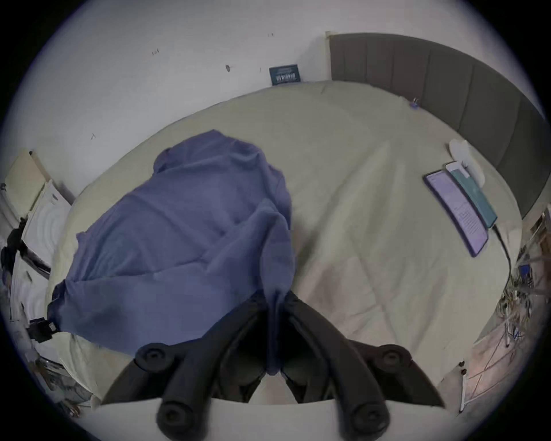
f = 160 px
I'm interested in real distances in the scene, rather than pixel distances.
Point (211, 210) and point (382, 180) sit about 25 centimetres from each other.
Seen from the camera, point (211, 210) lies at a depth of 20 centimetres.
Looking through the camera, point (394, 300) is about 13 centimetres away.
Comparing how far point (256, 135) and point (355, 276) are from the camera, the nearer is point (355, 276).
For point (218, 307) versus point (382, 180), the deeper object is point (382, 180).
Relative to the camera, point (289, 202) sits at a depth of 21 centimetres.
